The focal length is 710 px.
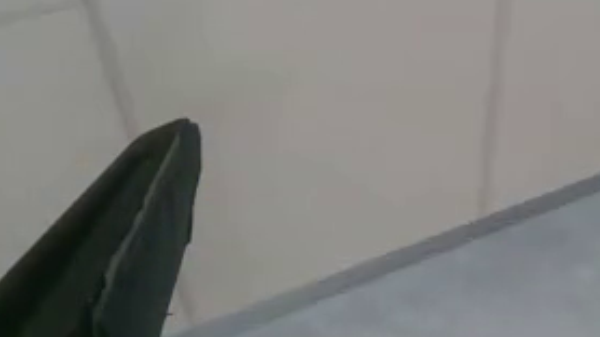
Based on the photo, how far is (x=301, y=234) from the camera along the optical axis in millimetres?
917

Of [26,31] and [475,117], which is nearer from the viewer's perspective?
[26,31]

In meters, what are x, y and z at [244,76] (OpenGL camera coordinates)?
(-0.053, 0.094, -0.733)

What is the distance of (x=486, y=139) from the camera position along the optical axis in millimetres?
945

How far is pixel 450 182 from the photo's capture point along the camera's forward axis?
38.46 inches

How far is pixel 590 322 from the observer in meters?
0.98

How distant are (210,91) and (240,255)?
252mm

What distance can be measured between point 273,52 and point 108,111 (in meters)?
0.17

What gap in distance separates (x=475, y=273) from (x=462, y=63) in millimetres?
384

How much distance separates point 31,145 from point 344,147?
0.34m

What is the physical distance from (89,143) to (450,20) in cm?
40.1

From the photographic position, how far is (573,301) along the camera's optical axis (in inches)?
40.03

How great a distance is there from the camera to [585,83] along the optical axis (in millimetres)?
945

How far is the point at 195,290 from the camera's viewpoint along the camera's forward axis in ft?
2.97

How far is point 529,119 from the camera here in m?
0.95

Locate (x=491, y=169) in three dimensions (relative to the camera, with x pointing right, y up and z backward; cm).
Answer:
(27.7, -0.1, -99.7)

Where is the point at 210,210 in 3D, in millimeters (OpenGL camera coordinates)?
(-97, -47, -821)

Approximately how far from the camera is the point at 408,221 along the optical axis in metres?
1.00

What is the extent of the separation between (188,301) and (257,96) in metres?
0.30
